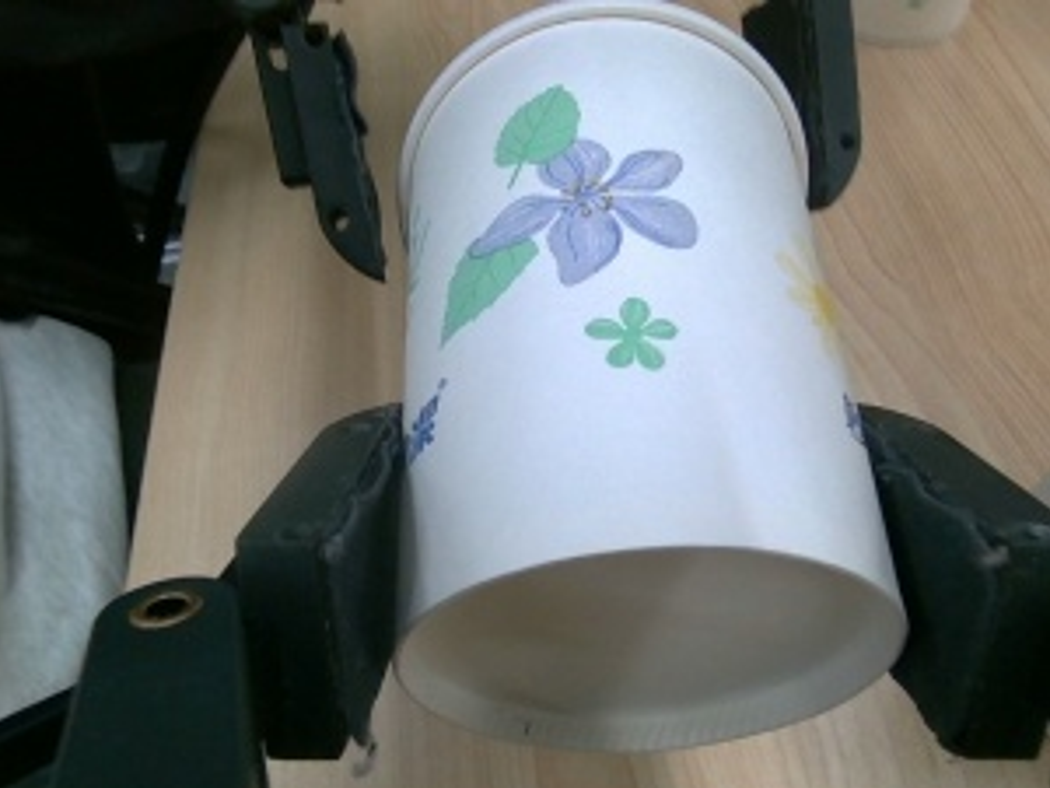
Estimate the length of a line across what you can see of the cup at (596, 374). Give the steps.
Real size ≈ 5.1 cm
Edge pixels: (407, 374), (841, 374)
Apparent size = 841 - 407 = 434 px
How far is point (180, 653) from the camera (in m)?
0.06
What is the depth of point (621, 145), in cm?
9.1
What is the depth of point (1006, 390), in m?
0.22
